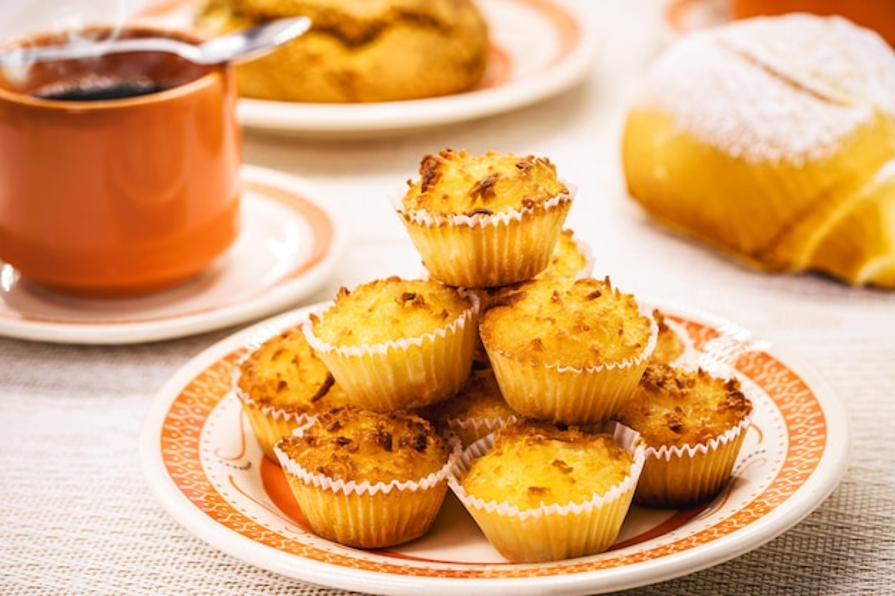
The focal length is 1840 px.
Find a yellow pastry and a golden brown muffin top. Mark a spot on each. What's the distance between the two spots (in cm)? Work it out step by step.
Yellow pastry: at (548, 489), depth ~ 47.7 cm
Golden brown muffin top: at (566, 323), depth ~ 50.3 cm
Offset in the image plane ~ 4.3 cm
Depth offset = 50.3 - 47.7 = 2.6 cm
Straight-line distance = sqrt(offset in the image plane**2 + depth offset**2) = sqrt(4.3**2 + 2.6**2) = 5.0 cm
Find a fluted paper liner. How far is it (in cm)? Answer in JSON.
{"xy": [552, 518], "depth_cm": 47.1}
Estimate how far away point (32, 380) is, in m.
0.62
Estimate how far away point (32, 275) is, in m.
0.66
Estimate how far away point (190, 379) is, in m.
0.57
